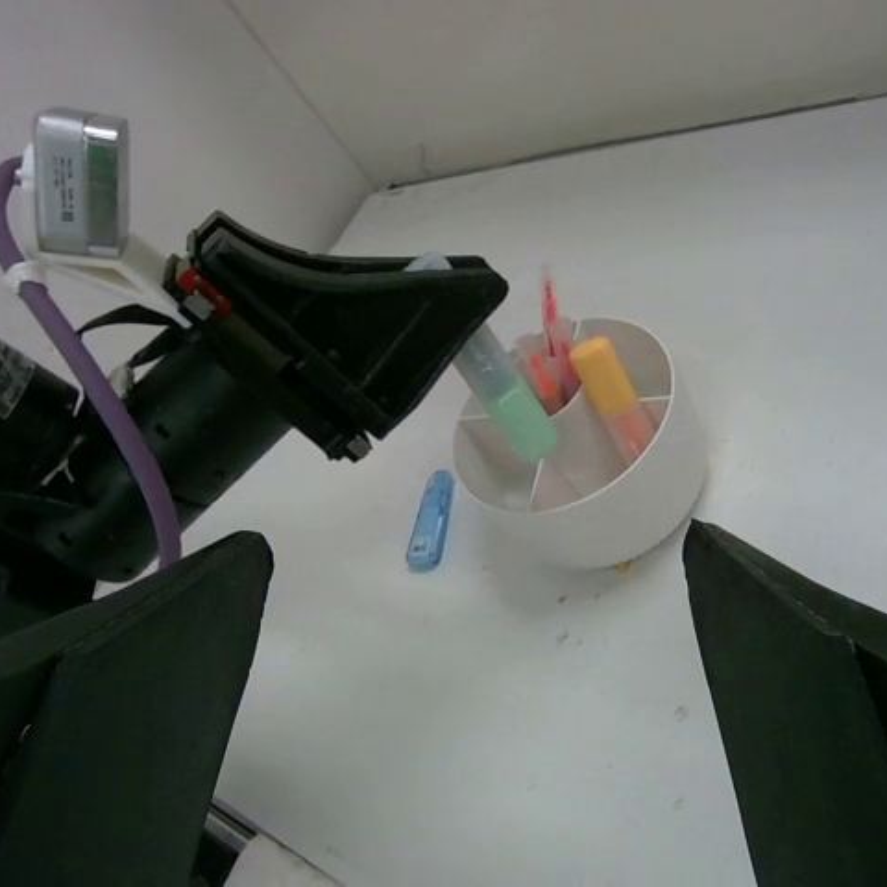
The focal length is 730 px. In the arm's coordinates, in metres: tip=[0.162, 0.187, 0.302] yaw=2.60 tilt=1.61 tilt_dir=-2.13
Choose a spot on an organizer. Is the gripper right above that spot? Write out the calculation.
Organizer: at (590, 512)
Going straight down, the gripper lands at: (787, 852)
Offset right in the image ≈ -0.047 m
Offset up in the image ≈ 0.156 m
Image right, in the arm's axes = (cos(yaw), sin(yaw)) = (cos(2.60), sin(2.60)) = (-0.857, 0.516)
Image up, in the arm's axes = (-sin(yaw), cos(yaw)) = (-0.516, -0.857)
Move = offset right * image right + offset up * image up = -0.047 * (-0.857, 0.516) + 0.156 * (-0.516, -0.857) = (-0.040, -0.158) m
New position = tip + move = (0.162, 0.187) + (-0.040, -0.158) = (0.122, 0.029) m
Distance to move = sqrt((-0.040)^2 + (-0.158)^2) = 0.163 m
Lined up (within 0.02 m)? 0.163 >= 0.02, so no
